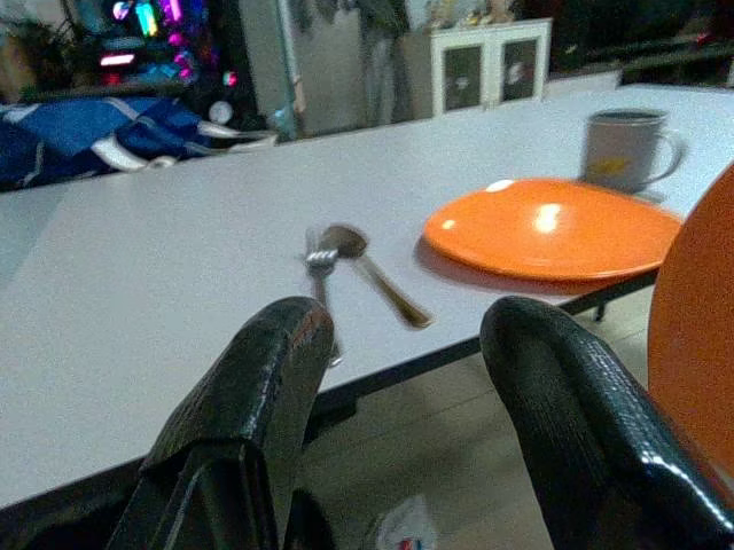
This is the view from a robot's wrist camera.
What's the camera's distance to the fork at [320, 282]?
Somewhere near 0.388 m.
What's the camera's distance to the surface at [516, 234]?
Somewhere near 0.437 m.
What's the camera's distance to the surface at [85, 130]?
Somewhere near 0.835 m.
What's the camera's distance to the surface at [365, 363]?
Somewhere near 0.295 m.
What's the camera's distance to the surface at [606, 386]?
Somewhere near 0.065 m.
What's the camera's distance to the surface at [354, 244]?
Somewhere near 0.436 m.
